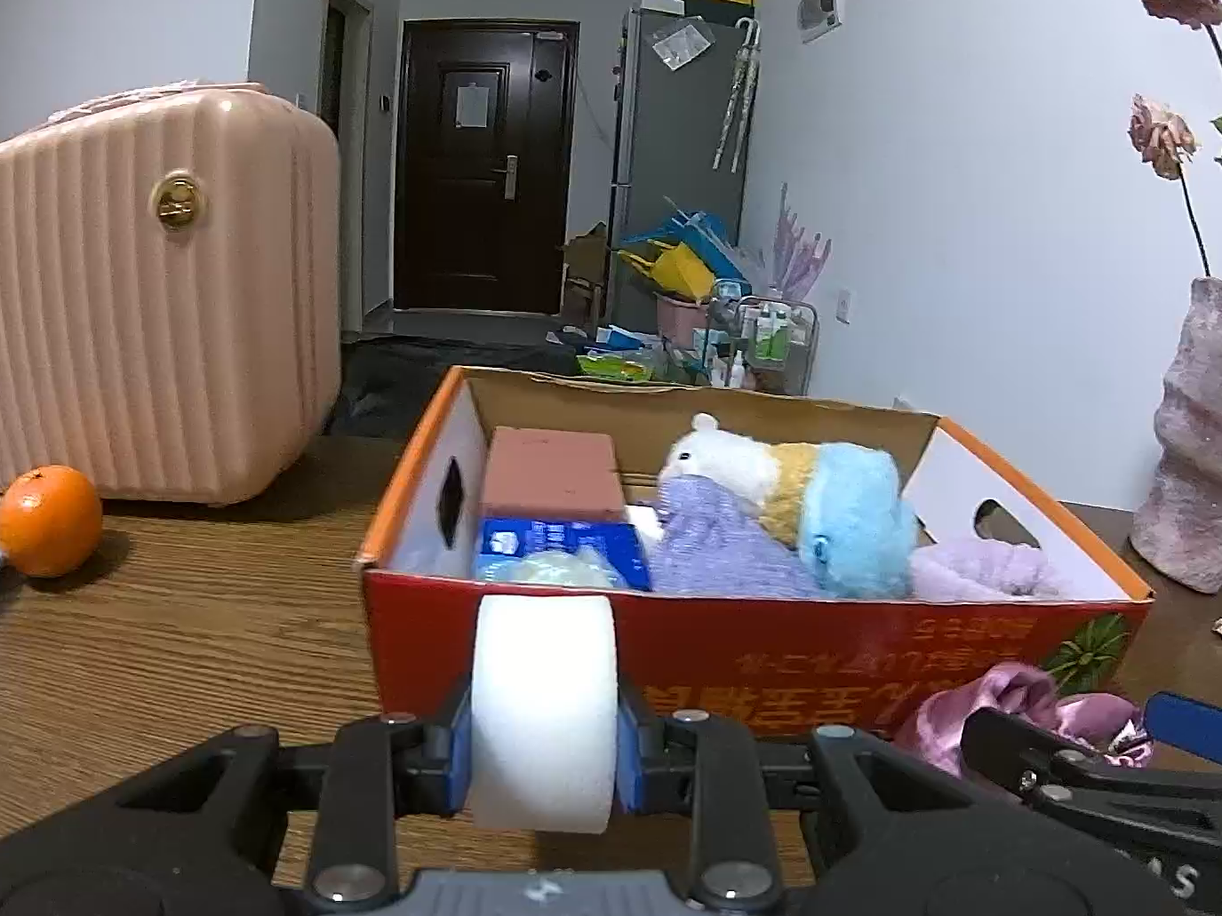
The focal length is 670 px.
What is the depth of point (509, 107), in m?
3.829
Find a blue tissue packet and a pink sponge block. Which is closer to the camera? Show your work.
Blue tissue packet: pixel (502, 536), depth ≈ 30.2 cm
Pink sponge block: pixel (556, 475), depth ≈ 34.8 cm
Depths: 30.2 < 34.8
Answer: blue tissue packet
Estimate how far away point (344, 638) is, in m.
0.272
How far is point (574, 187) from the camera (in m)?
4.112
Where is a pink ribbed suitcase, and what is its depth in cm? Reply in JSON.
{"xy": [122, 279], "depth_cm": 27.4}
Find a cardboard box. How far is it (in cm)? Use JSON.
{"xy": [788, 668], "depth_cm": 20.6}
